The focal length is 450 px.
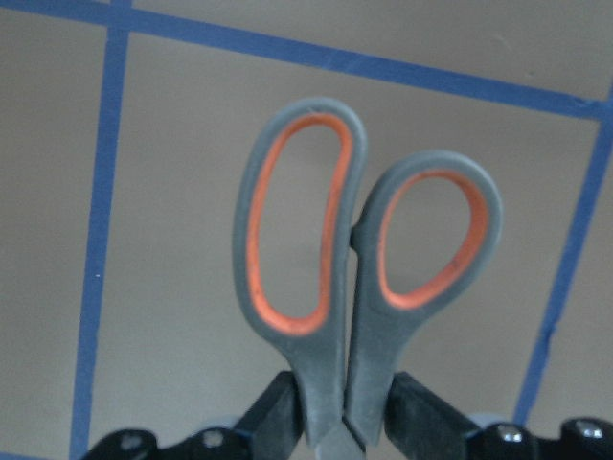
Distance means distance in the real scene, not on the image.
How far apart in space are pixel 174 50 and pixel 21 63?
7.2cm

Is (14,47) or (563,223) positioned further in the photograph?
(563,223)

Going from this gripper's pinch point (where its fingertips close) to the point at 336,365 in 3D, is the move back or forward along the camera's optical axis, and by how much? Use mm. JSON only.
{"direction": "back", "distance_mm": 26}

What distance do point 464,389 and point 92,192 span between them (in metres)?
0.220

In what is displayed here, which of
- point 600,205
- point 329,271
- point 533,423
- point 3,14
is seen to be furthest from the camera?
point 533,423

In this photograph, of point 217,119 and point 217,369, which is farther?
point 217,369

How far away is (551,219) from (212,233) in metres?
0.172

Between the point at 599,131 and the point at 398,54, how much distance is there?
0.349 feet

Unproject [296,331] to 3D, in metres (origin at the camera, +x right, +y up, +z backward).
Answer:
(-0.003, -0.030, -0.133)

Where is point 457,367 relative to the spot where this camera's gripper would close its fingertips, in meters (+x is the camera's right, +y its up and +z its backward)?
(0.069, -0.016, -0.079)

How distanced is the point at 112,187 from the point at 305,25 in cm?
12.1

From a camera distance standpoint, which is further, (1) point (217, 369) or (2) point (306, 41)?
(1) point (217, 369)

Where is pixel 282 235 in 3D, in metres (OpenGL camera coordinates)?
(-0.013, -0.002, -0.224)

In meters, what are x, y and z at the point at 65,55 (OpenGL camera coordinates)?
(-0.113, 0.082, -0.206)

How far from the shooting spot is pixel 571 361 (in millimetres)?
240

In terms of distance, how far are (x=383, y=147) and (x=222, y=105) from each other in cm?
8.0

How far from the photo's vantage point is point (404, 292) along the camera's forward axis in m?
0.231

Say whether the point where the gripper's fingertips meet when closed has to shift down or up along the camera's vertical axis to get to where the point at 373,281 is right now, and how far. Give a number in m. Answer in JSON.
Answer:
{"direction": "up", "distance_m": 0.043}

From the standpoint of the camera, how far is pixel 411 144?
0.713ft

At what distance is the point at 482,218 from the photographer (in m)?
0.215

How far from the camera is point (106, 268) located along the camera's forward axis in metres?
0.226

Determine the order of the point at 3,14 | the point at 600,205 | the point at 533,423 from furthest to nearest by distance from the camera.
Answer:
the point at 533,423, the point at 600,205, the point at 3,14

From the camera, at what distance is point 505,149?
21.9 centimetres

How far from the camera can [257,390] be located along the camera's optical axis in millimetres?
240

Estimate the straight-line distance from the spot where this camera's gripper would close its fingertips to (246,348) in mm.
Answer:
87

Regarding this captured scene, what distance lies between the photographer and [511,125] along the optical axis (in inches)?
8.52

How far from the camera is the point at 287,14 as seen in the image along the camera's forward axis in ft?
0.673
